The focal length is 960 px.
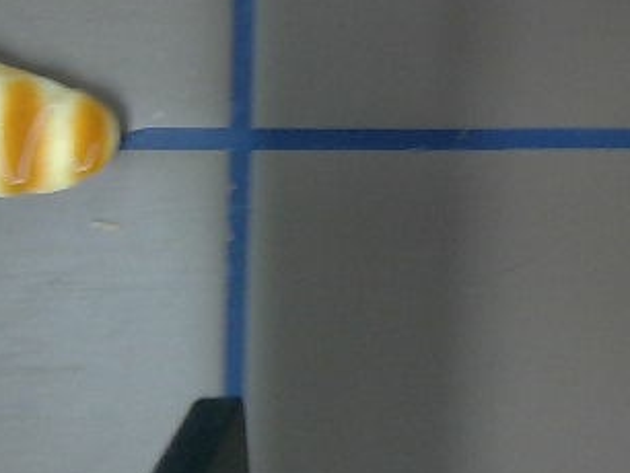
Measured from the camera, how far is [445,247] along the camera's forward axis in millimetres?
456

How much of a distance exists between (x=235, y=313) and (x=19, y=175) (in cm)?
11.3

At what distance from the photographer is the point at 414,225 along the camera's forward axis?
45.3 centimetres

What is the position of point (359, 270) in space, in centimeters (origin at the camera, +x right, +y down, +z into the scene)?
(2.1, 1.6, 45.9)

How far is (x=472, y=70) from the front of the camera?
0.43m

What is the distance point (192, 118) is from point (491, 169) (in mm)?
138

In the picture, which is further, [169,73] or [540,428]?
[540,428]

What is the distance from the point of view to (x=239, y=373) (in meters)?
0.47

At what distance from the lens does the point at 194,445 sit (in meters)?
0.13

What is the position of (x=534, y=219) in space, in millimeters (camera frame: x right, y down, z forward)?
(105, -8, 453)

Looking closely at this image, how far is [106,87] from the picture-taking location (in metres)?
0.43

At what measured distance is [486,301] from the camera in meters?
0.46

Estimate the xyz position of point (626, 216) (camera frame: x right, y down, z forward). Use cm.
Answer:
(15.1, -0.9, 45.3)

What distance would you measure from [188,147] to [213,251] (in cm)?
5.0

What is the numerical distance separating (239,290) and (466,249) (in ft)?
0.35

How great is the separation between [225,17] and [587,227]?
19.5cm

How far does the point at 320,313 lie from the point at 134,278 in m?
0.09

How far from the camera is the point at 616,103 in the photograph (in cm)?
43.8

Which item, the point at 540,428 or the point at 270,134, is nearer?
the point at 270,134

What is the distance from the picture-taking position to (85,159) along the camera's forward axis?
1.400ft

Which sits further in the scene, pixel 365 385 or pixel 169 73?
pixel 365 385
